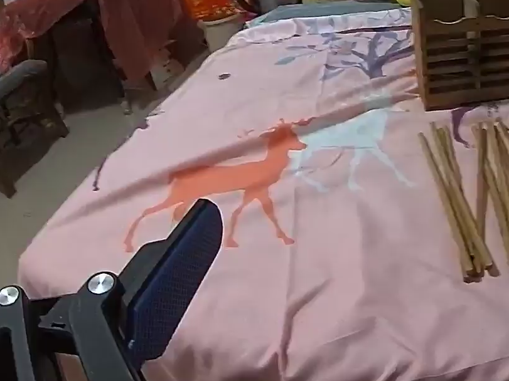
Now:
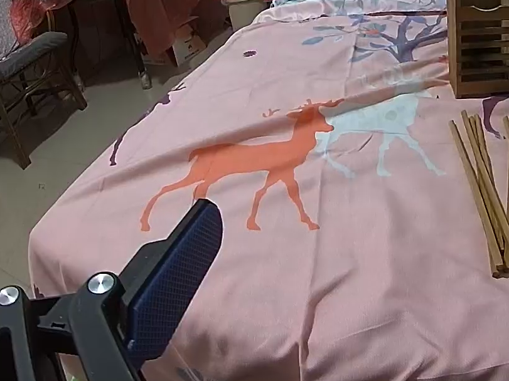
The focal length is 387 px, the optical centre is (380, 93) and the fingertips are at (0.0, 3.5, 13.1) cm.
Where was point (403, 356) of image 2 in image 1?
[379, 361]
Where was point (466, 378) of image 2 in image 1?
[441, 380]
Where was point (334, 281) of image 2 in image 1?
[310, 292]
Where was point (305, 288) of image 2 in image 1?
[283, 300]
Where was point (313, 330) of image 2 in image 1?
[291, 340]
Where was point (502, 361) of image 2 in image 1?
[476, 362]
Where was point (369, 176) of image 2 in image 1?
[341, 190]
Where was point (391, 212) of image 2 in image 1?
[363, 223]
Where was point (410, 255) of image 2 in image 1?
[382, 264]
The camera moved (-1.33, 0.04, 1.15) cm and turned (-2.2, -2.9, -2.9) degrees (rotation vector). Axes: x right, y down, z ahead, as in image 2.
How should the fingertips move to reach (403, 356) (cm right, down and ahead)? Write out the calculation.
Match in image 1: (379, 361)
Lens distortion: too large to triangulate
Depth by eye ≈ 20.0 cm
Right of the camera ≈ 1.5 cm
Down from the camera ≈ 16.4 cm
From the fingertips = (right, down, depth) - fingertips = (1.5, 16.4, 20.0) - (0.0, 3.5, 13.1) = (1.5, 12.9, 6.9) cm
Is that point where the fingertips would close? no
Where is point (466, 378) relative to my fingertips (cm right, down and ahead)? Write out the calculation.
Match in image 1: (441, 380)
Lens distortion: too large to triangulate
Depth by eye ≈ 18.5 cm
Right of the camera ≈ 5.2 cm
Down from the camera ≈ 17.4 cm
From the fingertips = (right, down, depth) - fingertips = (5.2, 17.4, 18.5) - (0.0, 3.5, 13.1) = (5.2, 13.9, 5.4) cm
Is that point where the fingertips would close? no
